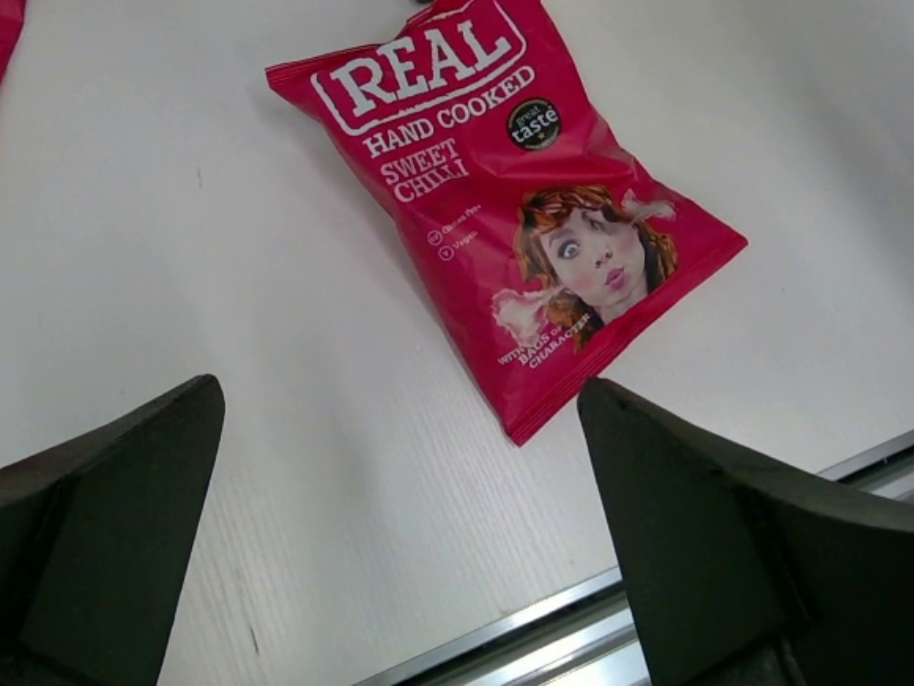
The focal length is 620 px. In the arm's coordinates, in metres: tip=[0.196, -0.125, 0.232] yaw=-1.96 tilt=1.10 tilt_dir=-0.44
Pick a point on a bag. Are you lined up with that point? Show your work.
Bag: at (549, 248)
Where the gripper would land if lowered straight down: (371, 430)
Offset right in the picture ≈ 0.095 m
Offset up in the picture ≈ 0.101 m
Picture right, in the arm's axes = (cos(yaw), sin(yaw)) = (cos(-1.96), sin(-1.96)) = (-0.379, -0.925)
Picture up, in the arm's axes = (-sin(yaw), cos(yaw)) = (0.925, -0.379)
Move = offset right × picture right + offset up × picture up = 0.095 × (-0.379, -0.925) + 0.101 × (0.925, -0.379) = (0.057, -0.126) m
New position = tip + move = (0.196, -0.125) + (0.057, -0.126) = (0.253, -0.251) m
Distance to move = √(0.057² + (-0.126)²) = 0.138 m
Lined up (within 0.02 m)? 0.138 ≥ 0.02, so no
